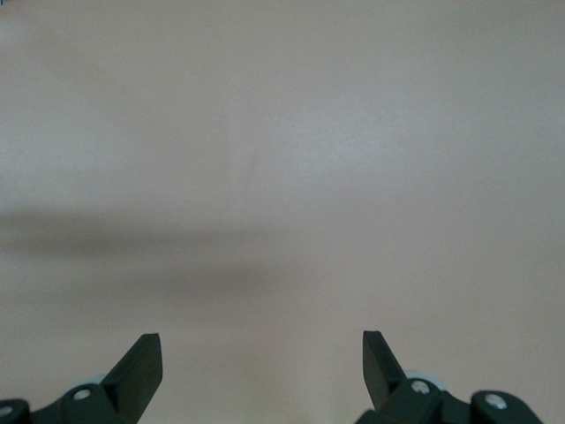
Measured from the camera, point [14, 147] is six hundred sixty-seven millimetres away.
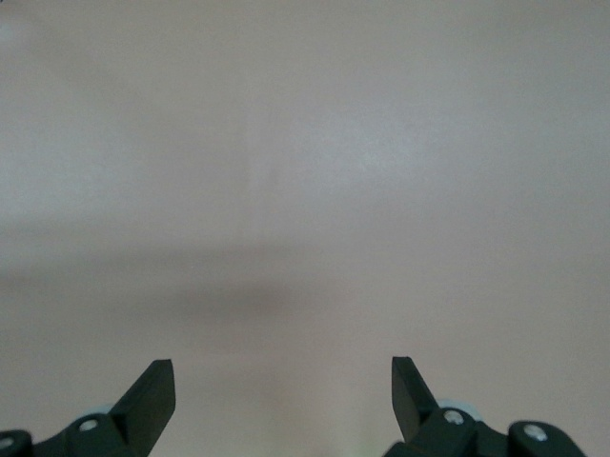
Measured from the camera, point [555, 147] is six hundred forty millimetres away.
